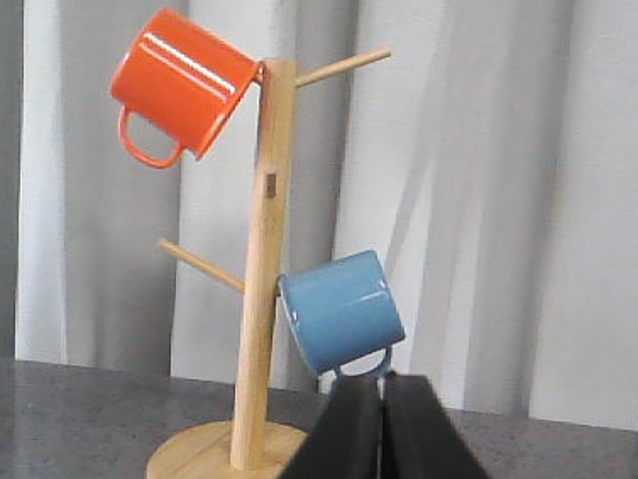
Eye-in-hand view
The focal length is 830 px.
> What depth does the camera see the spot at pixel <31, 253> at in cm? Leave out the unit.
72.8
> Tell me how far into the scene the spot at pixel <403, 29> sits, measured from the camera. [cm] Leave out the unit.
63.5
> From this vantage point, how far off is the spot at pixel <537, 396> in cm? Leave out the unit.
71.4
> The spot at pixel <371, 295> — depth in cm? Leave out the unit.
53.4
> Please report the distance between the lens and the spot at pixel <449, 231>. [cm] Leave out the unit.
68.5
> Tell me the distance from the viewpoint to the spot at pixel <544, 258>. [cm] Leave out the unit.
68.8
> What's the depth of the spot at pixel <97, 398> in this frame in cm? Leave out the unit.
69.3
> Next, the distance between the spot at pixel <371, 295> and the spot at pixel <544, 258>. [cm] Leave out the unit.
22.0
